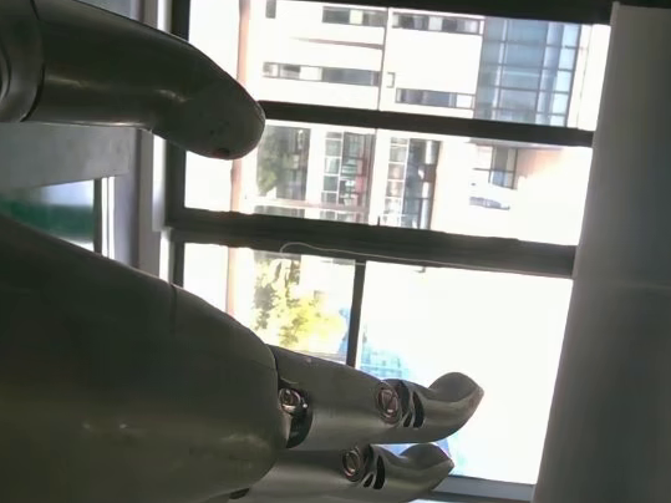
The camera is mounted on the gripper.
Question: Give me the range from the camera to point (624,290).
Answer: 2.27 metres.

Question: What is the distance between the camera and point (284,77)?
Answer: 2.53 metres.

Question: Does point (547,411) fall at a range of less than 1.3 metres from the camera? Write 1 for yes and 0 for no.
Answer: 0

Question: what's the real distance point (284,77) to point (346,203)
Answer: 0.66 metres.

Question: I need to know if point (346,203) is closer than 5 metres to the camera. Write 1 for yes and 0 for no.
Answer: 1

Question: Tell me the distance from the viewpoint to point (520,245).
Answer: 2.46 metres.

